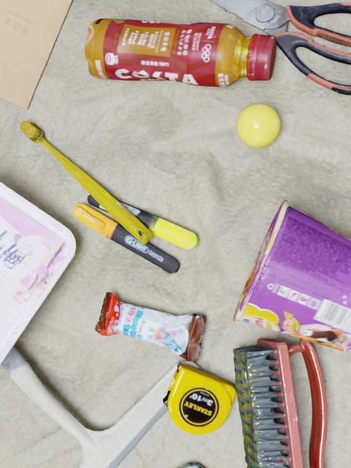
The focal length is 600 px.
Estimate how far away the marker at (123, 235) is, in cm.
58.8
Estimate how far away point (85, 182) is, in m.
0.588
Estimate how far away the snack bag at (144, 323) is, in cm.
56.7
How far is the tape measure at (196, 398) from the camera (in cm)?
54.4
